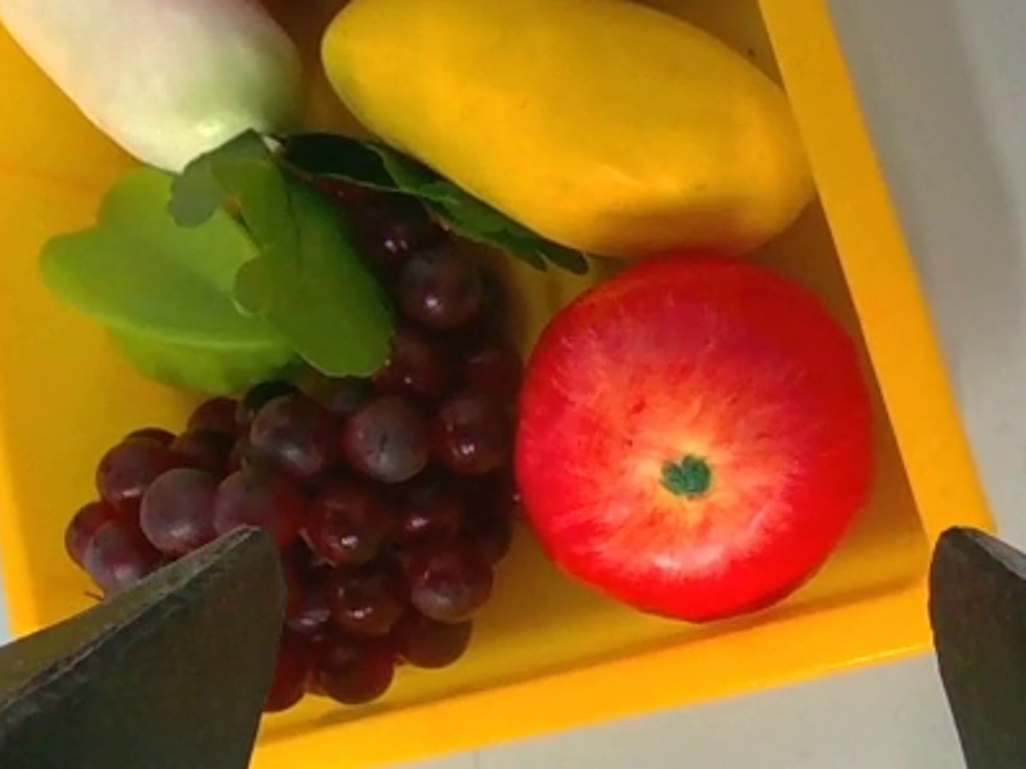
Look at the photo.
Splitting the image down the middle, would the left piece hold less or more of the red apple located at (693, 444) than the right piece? less
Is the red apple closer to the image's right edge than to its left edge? yes
